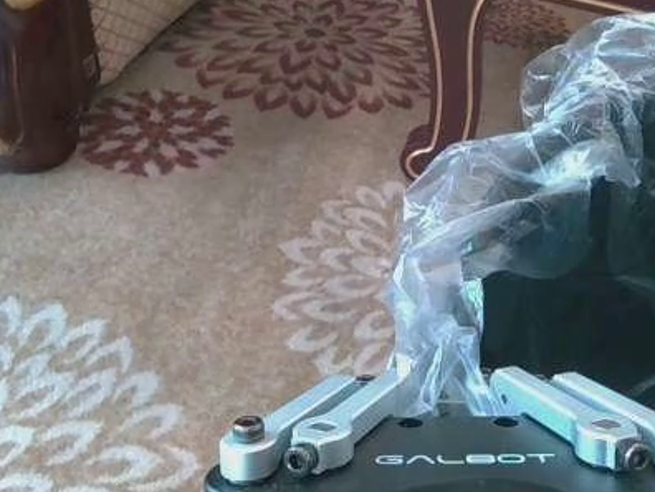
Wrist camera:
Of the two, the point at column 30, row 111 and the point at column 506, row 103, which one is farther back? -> point at column 506, row 103
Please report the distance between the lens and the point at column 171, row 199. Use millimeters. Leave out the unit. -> 867
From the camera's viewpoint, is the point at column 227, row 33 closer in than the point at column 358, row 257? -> no
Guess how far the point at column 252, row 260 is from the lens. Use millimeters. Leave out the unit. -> 799
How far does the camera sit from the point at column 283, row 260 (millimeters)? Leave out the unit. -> 802
